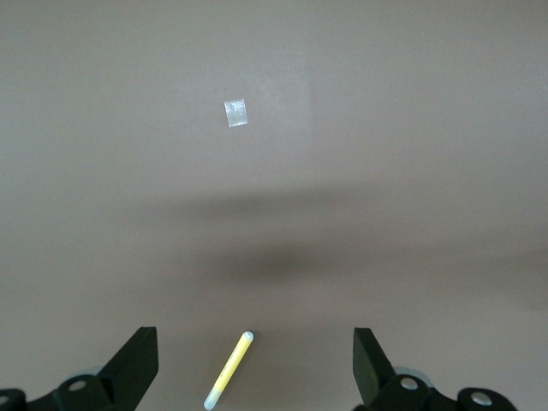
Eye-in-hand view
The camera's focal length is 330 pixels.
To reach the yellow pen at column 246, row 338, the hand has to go left.
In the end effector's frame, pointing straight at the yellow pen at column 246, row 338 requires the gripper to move down.
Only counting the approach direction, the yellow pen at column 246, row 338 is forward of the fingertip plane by 0.28 meters.
